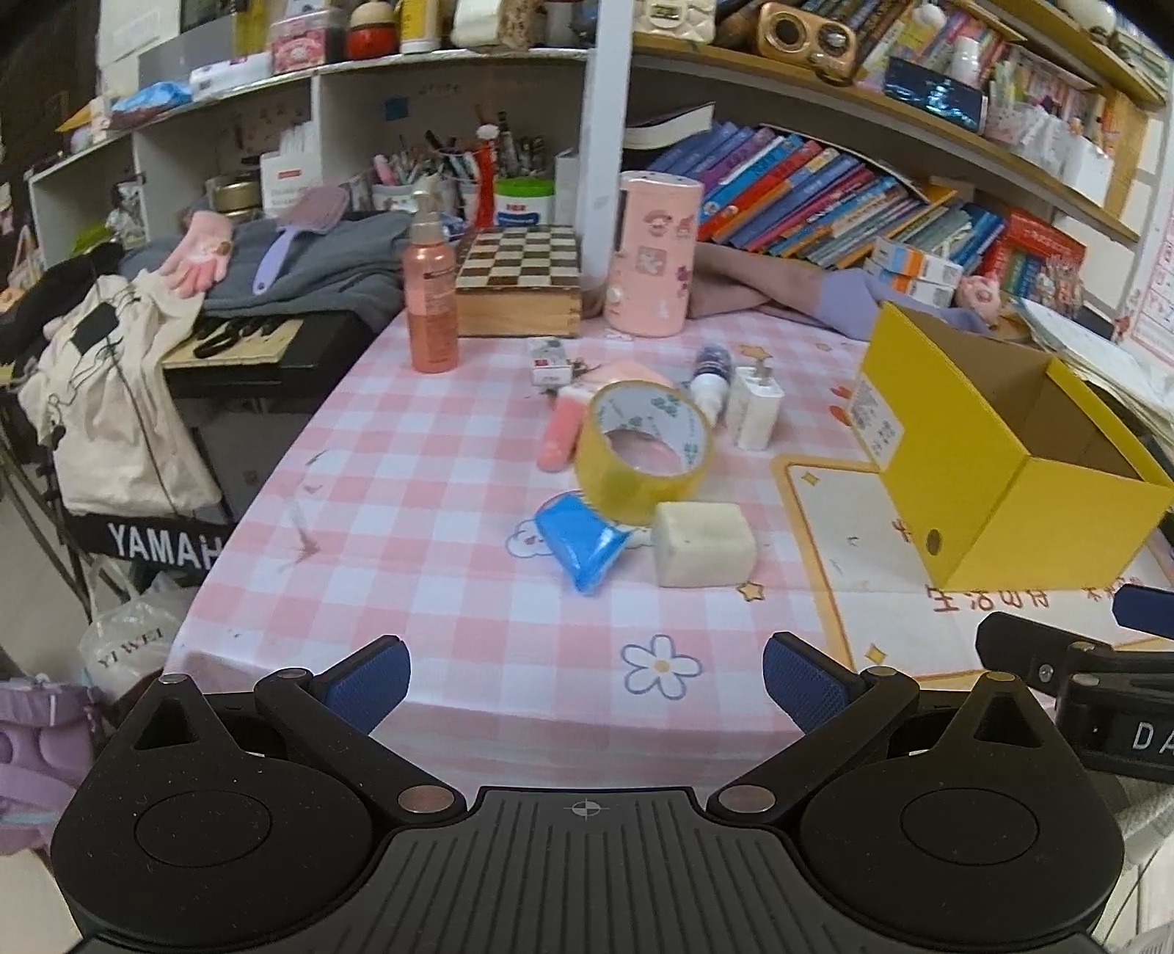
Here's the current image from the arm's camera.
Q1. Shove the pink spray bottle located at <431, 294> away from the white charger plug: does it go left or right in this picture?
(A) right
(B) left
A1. B

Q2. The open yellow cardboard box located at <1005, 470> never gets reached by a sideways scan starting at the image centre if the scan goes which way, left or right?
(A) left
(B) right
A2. A

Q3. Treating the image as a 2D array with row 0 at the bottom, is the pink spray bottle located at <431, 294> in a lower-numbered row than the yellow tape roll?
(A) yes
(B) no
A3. B

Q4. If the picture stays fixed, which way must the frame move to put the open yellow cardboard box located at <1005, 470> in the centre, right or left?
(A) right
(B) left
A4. A

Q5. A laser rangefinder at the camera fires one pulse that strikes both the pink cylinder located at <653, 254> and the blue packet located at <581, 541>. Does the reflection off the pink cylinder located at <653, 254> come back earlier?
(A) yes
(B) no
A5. B

